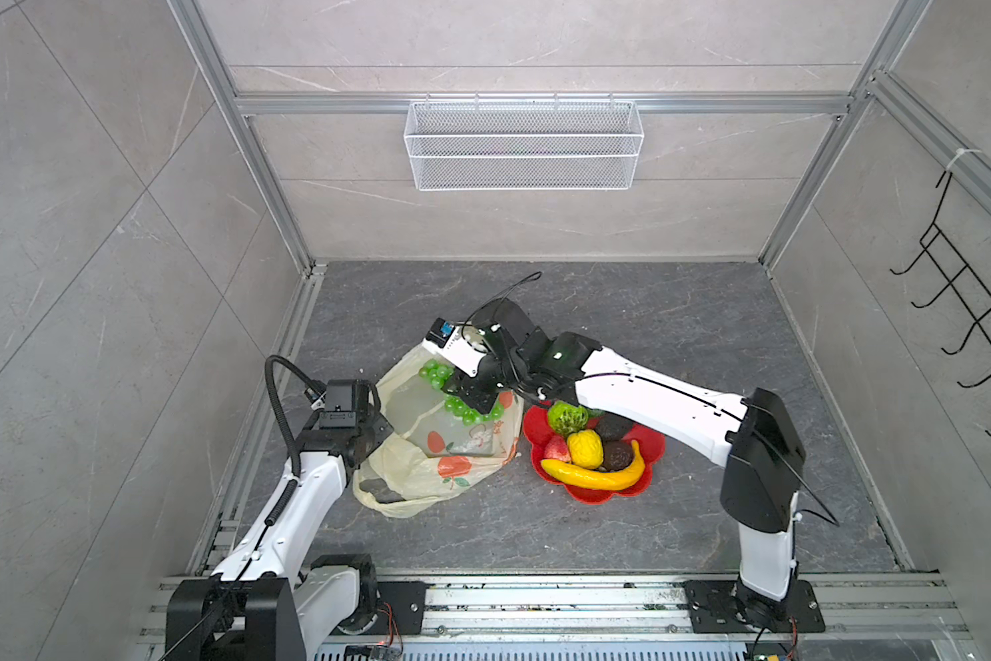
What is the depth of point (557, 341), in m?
0.628
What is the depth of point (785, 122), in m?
0.988
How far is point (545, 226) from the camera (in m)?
1.190
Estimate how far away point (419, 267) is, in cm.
122.3
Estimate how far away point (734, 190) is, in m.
1.107
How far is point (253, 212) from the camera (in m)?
1.048
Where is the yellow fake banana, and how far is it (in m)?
(613, 481), 0.812 m
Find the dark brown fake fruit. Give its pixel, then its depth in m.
(617, 455), 0.852 m
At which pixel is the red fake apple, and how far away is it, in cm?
(556, 448), 86.3 cm
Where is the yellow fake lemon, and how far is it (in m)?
(585, 448), 0.858 m
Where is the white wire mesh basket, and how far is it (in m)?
(476, 141), 0.921 m
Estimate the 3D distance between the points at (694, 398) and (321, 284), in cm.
96.7
